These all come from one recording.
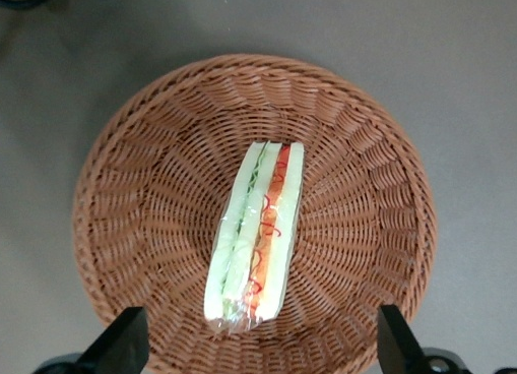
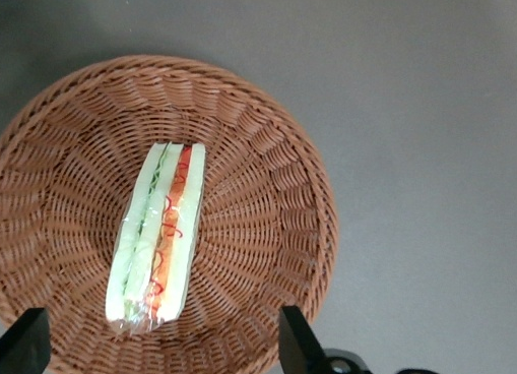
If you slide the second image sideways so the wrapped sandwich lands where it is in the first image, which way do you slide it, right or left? right
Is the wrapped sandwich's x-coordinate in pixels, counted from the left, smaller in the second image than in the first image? yes
